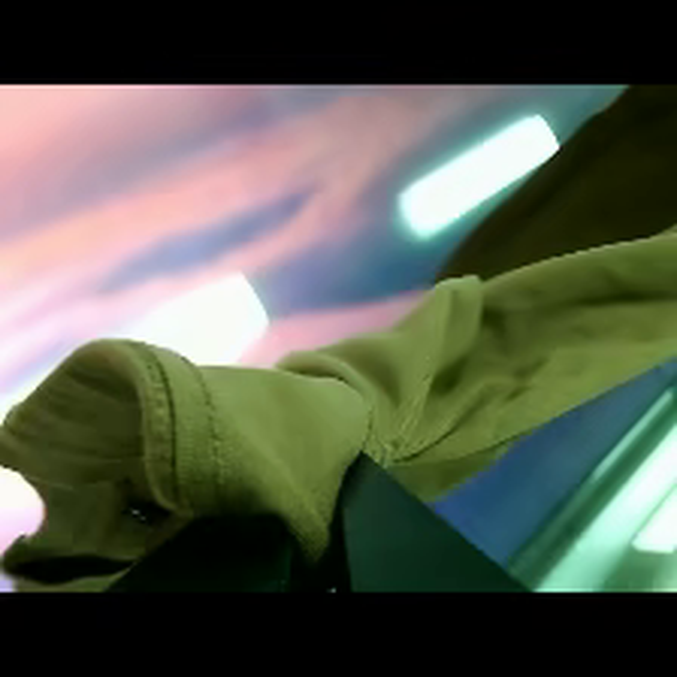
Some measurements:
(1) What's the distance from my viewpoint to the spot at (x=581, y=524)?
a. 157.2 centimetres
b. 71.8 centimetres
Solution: b
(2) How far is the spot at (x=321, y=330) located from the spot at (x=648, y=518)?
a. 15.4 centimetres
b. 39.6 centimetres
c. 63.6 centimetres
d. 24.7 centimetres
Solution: b
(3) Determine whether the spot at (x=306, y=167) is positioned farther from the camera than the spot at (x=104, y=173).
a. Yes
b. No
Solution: a
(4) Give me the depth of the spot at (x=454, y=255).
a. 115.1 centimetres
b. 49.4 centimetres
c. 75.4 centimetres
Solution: c
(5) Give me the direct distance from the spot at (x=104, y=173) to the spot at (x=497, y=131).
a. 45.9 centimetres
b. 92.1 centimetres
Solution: a
